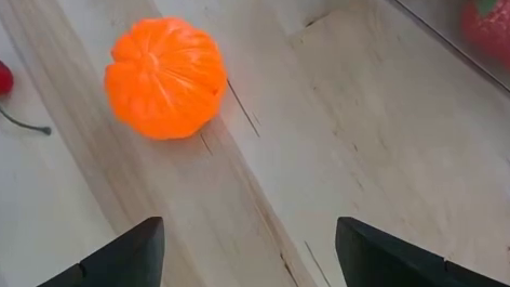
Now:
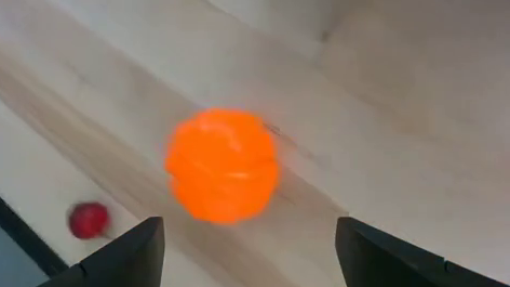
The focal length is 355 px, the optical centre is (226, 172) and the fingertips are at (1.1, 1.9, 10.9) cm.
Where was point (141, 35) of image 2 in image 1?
out of view
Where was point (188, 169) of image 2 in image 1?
[137, 56]
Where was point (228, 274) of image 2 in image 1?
[114, 196]
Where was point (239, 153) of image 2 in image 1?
[193, 63]
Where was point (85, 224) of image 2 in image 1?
out of view
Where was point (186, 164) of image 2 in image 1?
[137, 50]
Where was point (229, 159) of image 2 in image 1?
[182, 64]
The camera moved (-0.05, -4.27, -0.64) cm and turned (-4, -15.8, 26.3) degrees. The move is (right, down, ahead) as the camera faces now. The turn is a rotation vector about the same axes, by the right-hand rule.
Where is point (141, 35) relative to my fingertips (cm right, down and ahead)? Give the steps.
Match in image 1: out of view, so can't triangulate
Depth by eye ≈ 19.5 cm
Right of the camera = (x − centre x) × depth / focal length = (141 − 226) × 19.5 / 355 = -4.7 cm
Down from the camera = (y − centre y) × depth / focal length = (35 − 172) × 19.5 / 355 = -7.5 cm
Offset = (right, down, depth) − fingertips = (-4.7, -7.5, 19.5) − (1.1, 1.9, 10.9) = (-5.8, -9.4, 8.6) cm
Is that point where the fingertips would close? no
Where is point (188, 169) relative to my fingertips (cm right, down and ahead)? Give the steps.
Match in image 1: (137, 56)
Lens distortion: small
With the camera's turn undone = (137, 56) rotated by (4, 15.8, -26.3) degrees = (186, 64)
Shift in y = 64 − 169 = -105 px
Pixels from centre = 64 − 172 = -108 px
Depth = (focal length × move down − pixels from centre × move ahead) / shift = (355 × (-4.27) − (-108) × (-0.64)) / (-105) = (-1515.85 − 69.12) / (-105) = -1584.97 / (-105) = 15.1 cm
Right of the camera = (x − centre x) × depth / focal length = (188 − 226) × 15.1 / 355 = -1.6 cm
Down from the camera = (y − centre y) × depth / focal length = (169 − 172) × 15.1 / 355 = -0.1 cm
Offset = (right, down, depth) − fingertips = (-1.6, -0.1, 15.1) − (1.1, 1.9, 10.9) = (-2.7, -2.0, 4.2) cm
Is that point where the fingertips would close? no
